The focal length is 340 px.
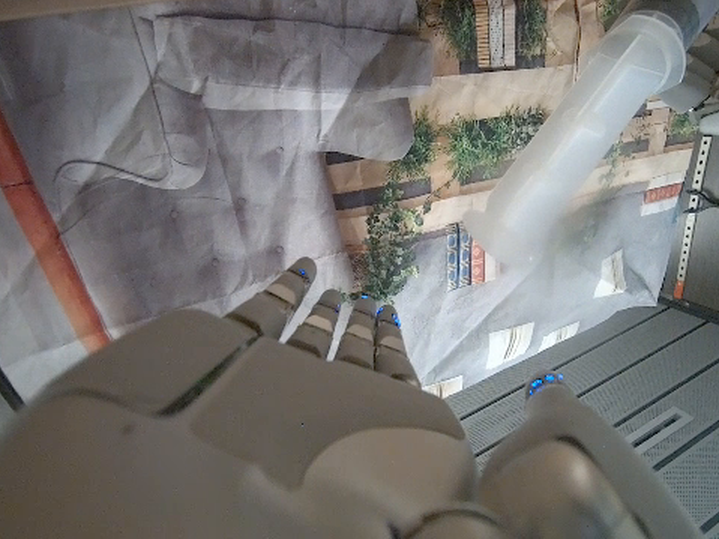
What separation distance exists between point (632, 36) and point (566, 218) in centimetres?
65.7

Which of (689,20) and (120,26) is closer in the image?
(689,20)

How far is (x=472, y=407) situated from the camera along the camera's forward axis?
1.69 meters

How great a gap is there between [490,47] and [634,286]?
793mm

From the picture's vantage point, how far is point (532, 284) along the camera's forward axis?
80.4cm

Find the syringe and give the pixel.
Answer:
[572,135]

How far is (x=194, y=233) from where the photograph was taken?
1.885ft

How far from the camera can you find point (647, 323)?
191.9cm

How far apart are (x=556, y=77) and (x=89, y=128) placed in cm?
82.6

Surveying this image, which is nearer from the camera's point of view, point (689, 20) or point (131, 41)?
point (689, 20)

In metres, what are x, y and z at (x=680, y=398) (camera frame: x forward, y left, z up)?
(1.453, -1.508, -0.560)

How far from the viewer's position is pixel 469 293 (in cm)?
76.6

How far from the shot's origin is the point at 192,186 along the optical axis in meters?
0.56

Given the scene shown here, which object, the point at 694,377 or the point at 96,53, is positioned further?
the point at 694,377

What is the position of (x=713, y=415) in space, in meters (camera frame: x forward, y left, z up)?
(1.345, -1.553, -0.589)

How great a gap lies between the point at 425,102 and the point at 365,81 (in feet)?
0.37

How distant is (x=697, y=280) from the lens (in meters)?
1.88

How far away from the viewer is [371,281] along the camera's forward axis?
68.6 centimetres
